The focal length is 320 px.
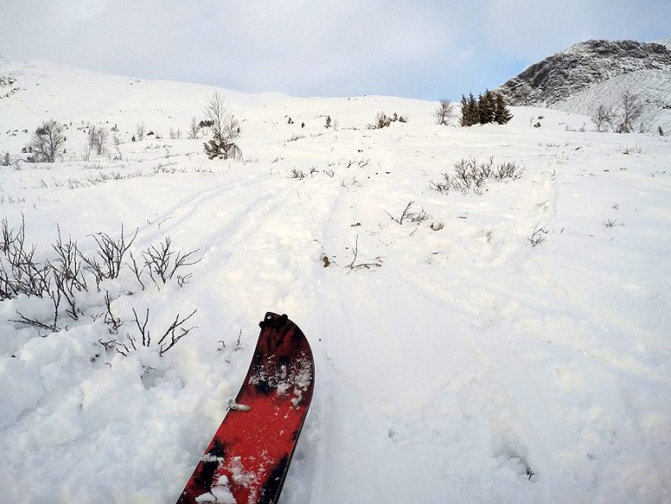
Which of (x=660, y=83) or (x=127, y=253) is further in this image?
(x=660, y=83)

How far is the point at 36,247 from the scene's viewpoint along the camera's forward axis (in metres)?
3.39

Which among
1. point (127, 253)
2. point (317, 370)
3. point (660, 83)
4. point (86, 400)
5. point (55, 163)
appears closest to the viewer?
point (86, 400)

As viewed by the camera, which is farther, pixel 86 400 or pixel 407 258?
pixel 407 258

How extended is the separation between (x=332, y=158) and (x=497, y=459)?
29.9 feet

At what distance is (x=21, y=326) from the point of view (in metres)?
2.16

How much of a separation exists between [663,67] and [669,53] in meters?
3.99

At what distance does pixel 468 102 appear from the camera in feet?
53.8

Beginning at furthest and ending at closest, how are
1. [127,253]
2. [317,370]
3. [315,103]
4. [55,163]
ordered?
[315,103] > [55,163] > [127,253] > [317,370]

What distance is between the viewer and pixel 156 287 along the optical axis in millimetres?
2924

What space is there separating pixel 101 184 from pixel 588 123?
20.2m

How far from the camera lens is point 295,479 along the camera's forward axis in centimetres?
163

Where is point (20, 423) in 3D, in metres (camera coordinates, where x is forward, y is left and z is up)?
(1.61, 1.66, -0.90)

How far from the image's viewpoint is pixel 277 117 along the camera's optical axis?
79.8 ft

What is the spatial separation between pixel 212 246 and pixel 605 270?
4.05m

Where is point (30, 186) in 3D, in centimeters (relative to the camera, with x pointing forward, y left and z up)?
(715, 715, 154)

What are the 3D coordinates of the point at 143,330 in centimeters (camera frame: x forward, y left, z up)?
(222, 138, -56)

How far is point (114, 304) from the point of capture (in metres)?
2.62

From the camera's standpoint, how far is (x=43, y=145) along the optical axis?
42.9ft

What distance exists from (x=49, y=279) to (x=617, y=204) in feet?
21.0

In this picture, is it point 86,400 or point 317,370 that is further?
point 317,370

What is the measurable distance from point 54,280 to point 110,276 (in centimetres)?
53

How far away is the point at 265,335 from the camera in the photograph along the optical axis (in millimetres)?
2292
